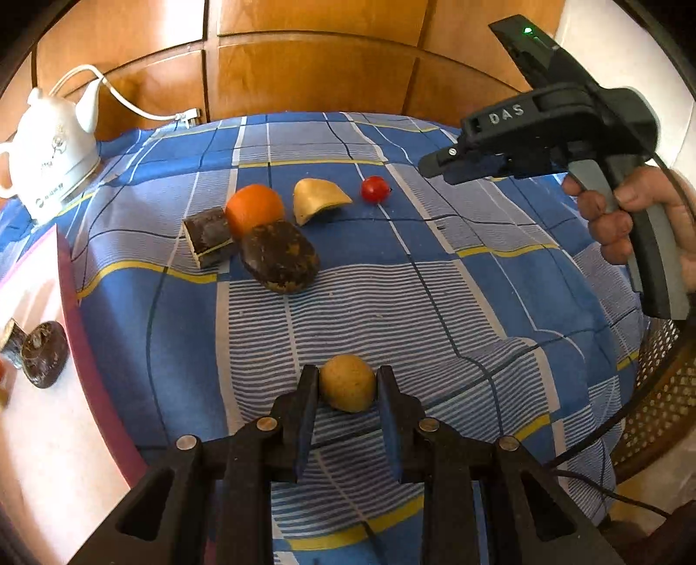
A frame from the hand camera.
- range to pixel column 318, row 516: 8.2 centimeters
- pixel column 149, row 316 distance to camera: 10.9 centimeters
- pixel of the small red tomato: column 375, row 189
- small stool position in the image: not in the image
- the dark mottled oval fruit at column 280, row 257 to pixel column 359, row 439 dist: 10.0 centimeters
